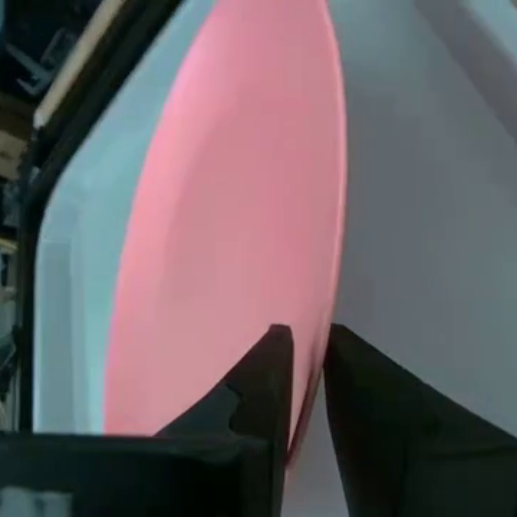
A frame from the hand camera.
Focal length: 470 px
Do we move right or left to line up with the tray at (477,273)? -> Right, no doubt.
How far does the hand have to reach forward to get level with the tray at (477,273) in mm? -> Approximately 40 mm.
